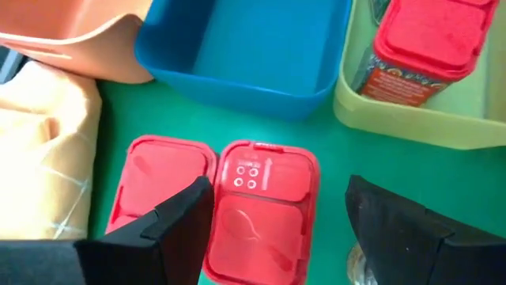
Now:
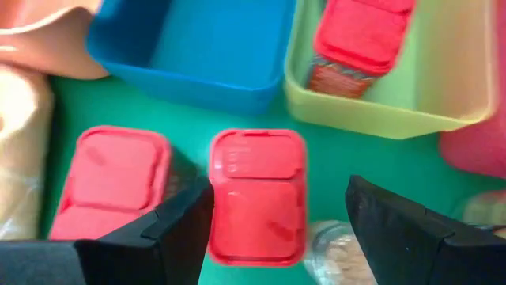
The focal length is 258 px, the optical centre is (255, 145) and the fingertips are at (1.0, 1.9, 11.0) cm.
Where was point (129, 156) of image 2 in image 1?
[175, 167]
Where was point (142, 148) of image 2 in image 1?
[189, 159]
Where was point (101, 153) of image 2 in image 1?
[149, 163]
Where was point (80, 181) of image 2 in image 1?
[128, 189]
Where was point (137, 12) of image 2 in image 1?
[183, 16]
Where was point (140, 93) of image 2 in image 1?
[183, 98]
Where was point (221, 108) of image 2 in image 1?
[264, 114]
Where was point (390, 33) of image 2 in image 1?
[470, 32]
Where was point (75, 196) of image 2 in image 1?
[124, 206]
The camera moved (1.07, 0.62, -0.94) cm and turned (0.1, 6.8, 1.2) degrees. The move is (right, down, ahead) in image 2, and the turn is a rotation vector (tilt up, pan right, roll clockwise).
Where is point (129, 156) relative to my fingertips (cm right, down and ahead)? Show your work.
Match in image 1: (175, 167)
Lens distortion: small
Without the rotation = (175, 167) rotated by (-0.1, -6.8, -1.2) degrees = (140, 171)
Disparity in y = 171 - 156 = 15 px
Pixels from centre = 171 - 145 = 26 px
Depth = (focal length * move down - pixels from centre * move ahead) / disparity = (258 * 0.62 - 26 * (-0.94)) / 15 = (159.96 - (-24.44)) / 15 = 184.4 / 15 = 12.3 cm
Right of the camera = (x - centre x) * depth / focal length = (129 - 255) * 12.3 / 258 = -6.0 cm
Down from the camera = (y - centre y) * depth / focal length = (156 - 145) * 12.3 / 258 = 0.5 cm
From the fingertips = (right, down, depth) - fingertips = (-6.0, 0.5, 12.3) - (1.0, 1.9, 11.0) = (-7.0, -1.4, 1.3) cm
Between the fingers? no
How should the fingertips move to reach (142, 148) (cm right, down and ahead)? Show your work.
Match in image 1: (189, 159)
Lens distortion: small
Without the rotation = (189, 159) rotated by (-0.1, -6.8, -1.2) degrees = (156, 162)
Disparity in x = 156 - 142 = 14 px
Pixels from centre = 156 - 255 = -99 px
Depth = (focal length * move right - pixels from centre * move ahead) / disparity = (258 * 1.07 - (-99) * (-0.94)) / 14 = (276.06 - 93.06) / 14 = 183 / 14 = 13.1 cm
Right of the camera = (x - centre x) * depth / focal length = (142 - 255) * 13.1 / 258 = -5.7 cm
Down from the camera = (y - centre y) * depth / focal length = (148 - 145) * 13.1 / 258 = 0.2 cm
From the fingertips = (right, down, depth) - fingertips = (-5.7, 0.2, 13.1) - (1.0, 1.9, 11.0) = (-6.7, -1.7, 2.1) cm
Between the fingers? no
